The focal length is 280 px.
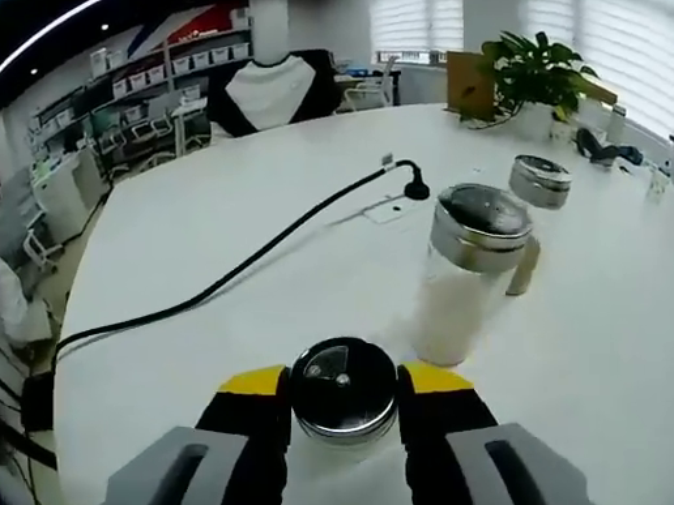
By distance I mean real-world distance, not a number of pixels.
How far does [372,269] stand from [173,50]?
4817mm

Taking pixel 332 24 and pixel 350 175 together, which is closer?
pixel 350 175

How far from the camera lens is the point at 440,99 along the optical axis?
2367 millimetres

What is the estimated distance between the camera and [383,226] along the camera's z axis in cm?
32.4

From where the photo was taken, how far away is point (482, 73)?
63.0 centimetres

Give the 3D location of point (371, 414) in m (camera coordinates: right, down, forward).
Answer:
(0.012, 0.060, 0.089)

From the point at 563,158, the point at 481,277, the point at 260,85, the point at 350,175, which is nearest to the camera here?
the point at 481,277

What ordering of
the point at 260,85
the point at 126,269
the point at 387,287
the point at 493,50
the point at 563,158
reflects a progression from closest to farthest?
the point at 387,287
the point at 126,269
the point at 563,158
the point at 493,50
the point at 260,85

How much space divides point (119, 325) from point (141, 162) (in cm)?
417.0

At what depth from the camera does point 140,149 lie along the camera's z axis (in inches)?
118.21

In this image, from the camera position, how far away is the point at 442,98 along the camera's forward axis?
7.690 ft

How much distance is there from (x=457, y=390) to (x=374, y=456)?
101 mm

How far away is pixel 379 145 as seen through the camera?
1.857 ft

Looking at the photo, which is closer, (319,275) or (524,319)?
(524,319)

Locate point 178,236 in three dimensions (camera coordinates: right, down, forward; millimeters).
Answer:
(-224, -21, 342)

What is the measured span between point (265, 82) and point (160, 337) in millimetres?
890

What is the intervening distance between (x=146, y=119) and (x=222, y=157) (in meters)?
3.90

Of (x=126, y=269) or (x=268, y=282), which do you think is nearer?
(x=268, y=282)

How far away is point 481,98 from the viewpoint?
71.6 centimetres

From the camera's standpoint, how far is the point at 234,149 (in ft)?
2.12

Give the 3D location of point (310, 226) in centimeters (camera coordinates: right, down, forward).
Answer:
(-3.3, -3.2, 33.5)

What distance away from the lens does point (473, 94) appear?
2.378 feet

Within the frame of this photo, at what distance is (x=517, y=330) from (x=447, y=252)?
0.14m
